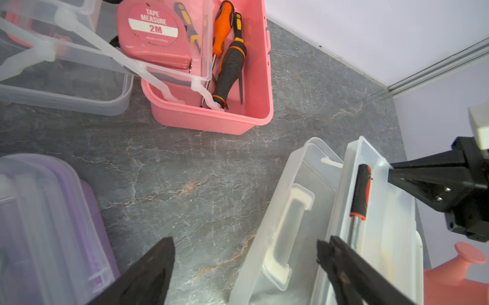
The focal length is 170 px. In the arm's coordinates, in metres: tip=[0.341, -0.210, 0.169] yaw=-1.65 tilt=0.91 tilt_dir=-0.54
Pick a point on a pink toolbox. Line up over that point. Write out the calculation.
Pink toolbox: at (211, 118)
Going straight down, the gripper lands at: (189, 226)
Offset right in the picture ≈ 0.003 m
Offset up in the picture ≈ 0.119 m
Picture right, in the arm's axes = (cos(yaw), sin(yaw)) = (cos(-1.65), sin(-1.65)) = (-0.079, -0.997)
Picture up, in the arm's axes = (-sin(yaw), cos(yaw)) = (0.997, -0.079)
Move = offset right × picture right + offset up × picture up = 0.003 × (-0.079, -0.997) + 0.119 × (0.997, -0.079) = (0.118, -0.012) m
New position = tip + move = (0.341, -0.210) + (0.118, -0.012) = (0.459, -0.222) m
Length of the move = √(0.118² + (-0.012)²) = 0.119 m
Already lined up (within 0.02 m)? 0.119 ≥ 0.02, so no
